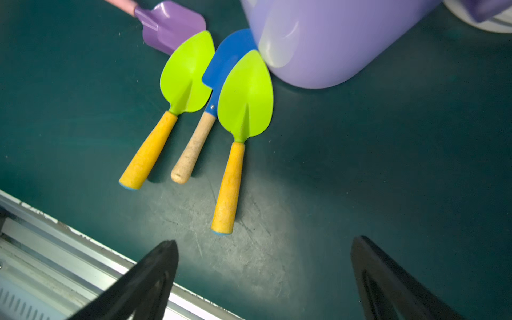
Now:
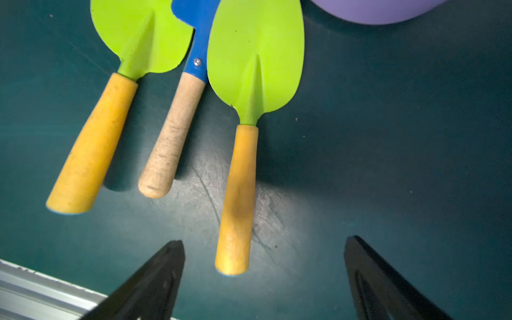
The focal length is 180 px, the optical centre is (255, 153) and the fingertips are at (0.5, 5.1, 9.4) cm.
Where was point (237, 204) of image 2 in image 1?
[227, 188]
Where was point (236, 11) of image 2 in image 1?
[235, 81]
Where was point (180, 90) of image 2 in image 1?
[201, 121]
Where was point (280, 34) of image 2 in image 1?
[259, 92]
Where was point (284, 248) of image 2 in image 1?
[260, 231]
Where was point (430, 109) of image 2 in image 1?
[354, 137]
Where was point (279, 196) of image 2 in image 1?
[257, 192]
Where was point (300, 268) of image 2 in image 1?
[270, 247]
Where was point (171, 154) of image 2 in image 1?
[192, 157]
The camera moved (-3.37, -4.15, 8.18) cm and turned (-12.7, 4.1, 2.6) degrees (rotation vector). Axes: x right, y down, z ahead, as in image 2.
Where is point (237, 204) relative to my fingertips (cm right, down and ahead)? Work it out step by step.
Same point in image 1: (227, 188)
Lens distortion: small
Corrected for the turn = (227, 188) rotated by (12.7, -4.1, -2.6) degrees = (215, 149)
Disparity in y = 149 - 204 = -55 px
Pixels from centre = 149 - 153 = -4 px
Depth = (focal length * move down - pixels from centre * move ahead) / disparity = (180 * (-4.15) - (-4) * 8.18) / (-55) = (-747 - (-32.72)) / (-55) = -714.28 / (-55) = 13.0 cm
Right of the camera: about -1.4 cm
Down from the camera: about 3.4 cm
Offset = (right, down, depth) - fingertips = (-1.4, 3.4, 13.0) - (0.5, 5.1, 9.4) = (-1.9, -1.7, 3.6) cm
If I closed now, would that point be between the fingertips? no
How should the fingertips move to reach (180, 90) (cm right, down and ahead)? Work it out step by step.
Same point in image 1: (201, 121)
Lens distortion: small, but non-square pixels can throw off triangulation
Depth by eye: about 13.6 cm
Right of the camera: about -5.7 cm
Down from the camera: about -4.4 cm
Offset = (right, down, depth) - fingertips = (-5.7, -4.4, 13.6) - (0.5, 5.1, 9.4) = (-6.2, -9.5, 4.2) cm
If I closed now, would that point be between the fingertips? no
